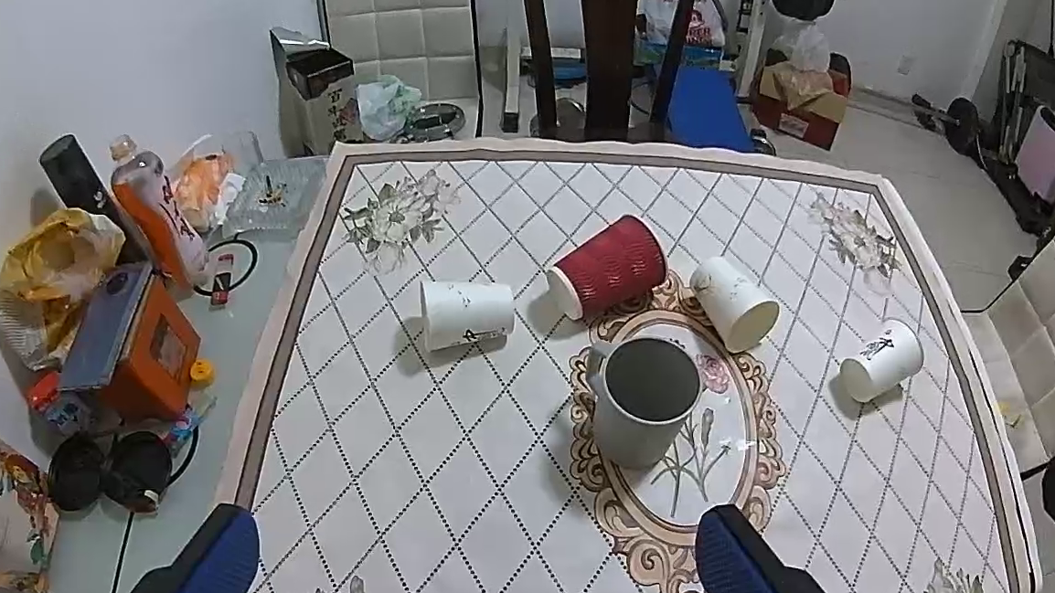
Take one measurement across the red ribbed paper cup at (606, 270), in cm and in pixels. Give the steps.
Physical size ~ 7.3 cm
Opposite edges: (587, 241), (625, 300)
Apparent size = sqrt((625 - 587)**2 + (300 - 241)**2) = 70 px
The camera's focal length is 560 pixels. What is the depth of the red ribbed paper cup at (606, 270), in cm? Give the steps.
Depth = focal length * physical size / apparent size = 560 * 7.3 / 70 = 58.4 cm
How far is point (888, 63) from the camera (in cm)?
201.6
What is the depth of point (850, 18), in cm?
187.8
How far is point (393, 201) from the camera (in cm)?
73.3
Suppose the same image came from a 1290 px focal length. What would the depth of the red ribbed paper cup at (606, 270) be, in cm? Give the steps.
Depth = focal length * physical size / apparent size = 1290 * 7.3 / 70 = 134.5 cm
